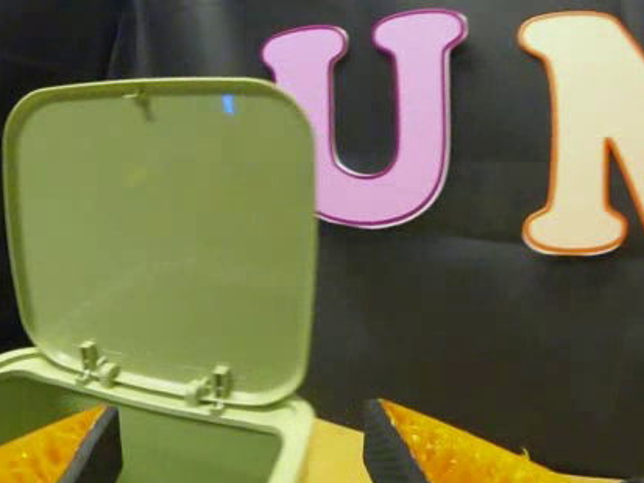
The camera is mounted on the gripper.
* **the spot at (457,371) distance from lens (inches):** 23.0
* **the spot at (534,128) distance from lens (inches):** 20.0
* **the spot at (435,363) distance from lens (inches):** 23.5
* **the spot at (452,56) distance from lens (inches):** 21.5
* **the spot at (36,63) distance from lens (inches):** 26.2
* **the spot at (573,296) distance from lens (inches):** 19.9
